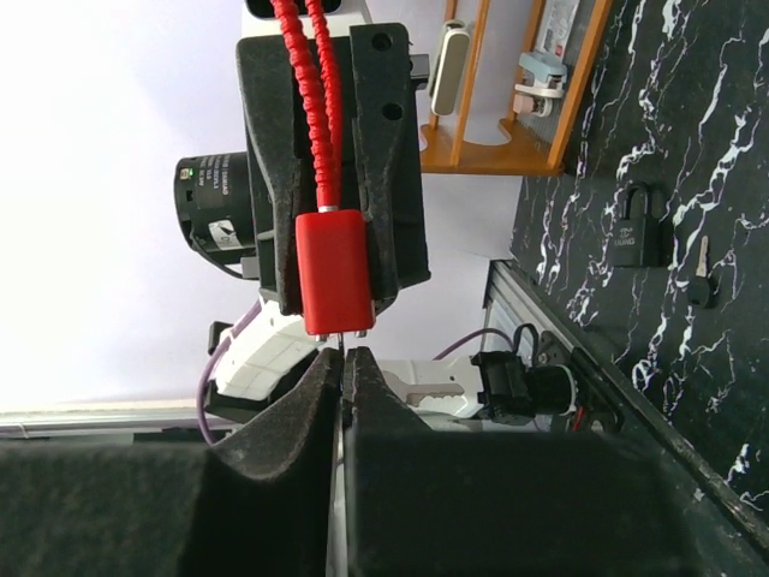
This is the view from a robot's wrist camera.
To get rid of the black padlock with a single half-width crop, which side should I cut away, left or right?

right

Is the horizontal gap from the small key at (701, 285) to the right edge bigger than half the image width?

no

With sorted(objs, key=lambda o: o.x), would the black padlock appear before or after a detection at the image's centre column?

after

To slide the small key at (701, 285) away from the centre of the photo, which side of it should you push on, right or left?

left

